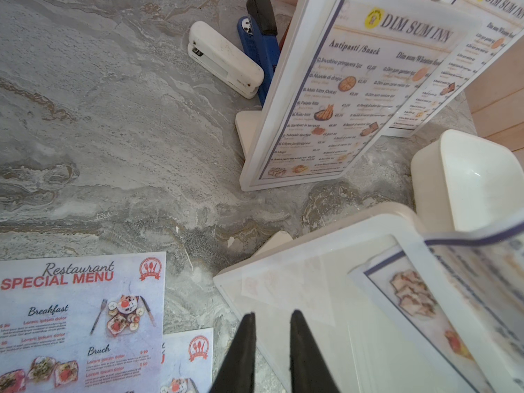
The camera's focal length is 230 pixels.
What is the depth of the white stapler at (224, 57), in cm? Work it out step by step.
Real size: about 4.4 cm
Edges: (213, 73), (234, 45)
Apparent size = sqrt((234 - 213)^2 + (73 - 45)^2) = 35 px
Depth = focal length * real size / apparent size = 230 * 4.4 / 35 = 28.9 cm
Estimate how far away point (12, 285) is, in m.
0.201
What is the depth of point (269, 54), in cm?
31.3
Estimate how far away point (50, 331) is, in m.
0.203
